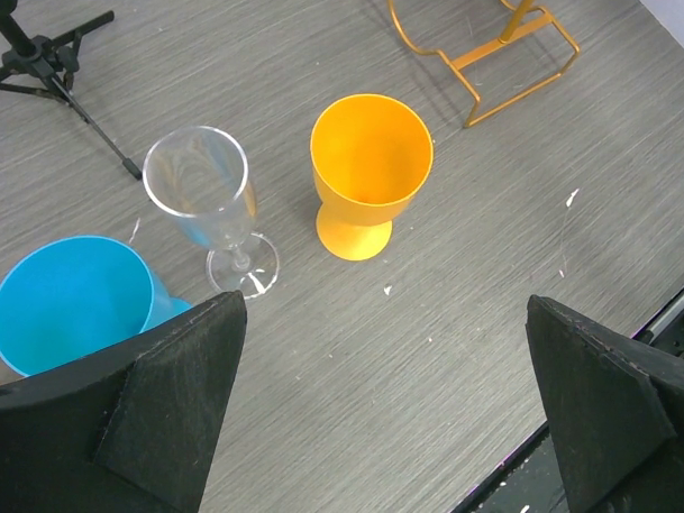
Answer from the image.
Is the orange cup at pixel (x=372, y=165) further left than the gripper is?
yes
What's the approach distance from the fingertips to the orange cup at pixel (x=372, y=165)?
8.9 inches
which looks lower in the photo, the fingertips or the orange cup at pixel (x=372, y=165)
the fingertips
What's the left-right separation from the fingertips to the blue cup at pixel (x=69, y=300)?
8.3 inches left
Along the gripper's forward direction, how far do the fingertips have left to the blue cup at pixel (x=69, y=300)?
3.8 inches
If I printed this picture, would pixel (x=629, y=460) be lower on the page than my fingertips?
yes
